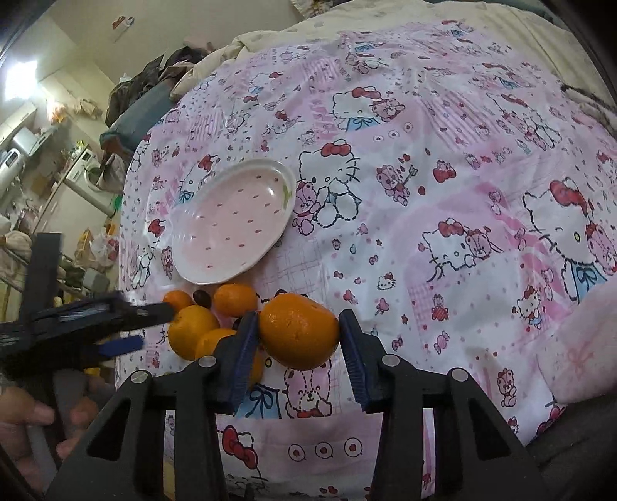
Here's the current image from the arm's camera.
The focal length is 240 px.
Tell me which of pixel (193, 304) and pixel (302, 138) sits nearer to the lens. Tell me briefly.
pixel (193, 304)
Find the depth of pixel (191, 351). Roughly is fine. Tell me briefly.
Roughly 21 centimeters.
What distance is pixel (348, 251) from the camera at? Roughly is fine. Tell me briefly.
I'd say 22 centimeters.
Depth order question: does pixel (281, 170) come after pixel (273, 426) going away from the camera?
Yes.
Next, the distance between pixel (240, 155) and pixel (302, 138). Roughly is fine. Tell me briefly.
That's roughly 11 centimeters.
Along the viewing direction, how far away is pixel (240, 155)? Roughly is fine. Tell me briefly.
Around 37 centimeters.
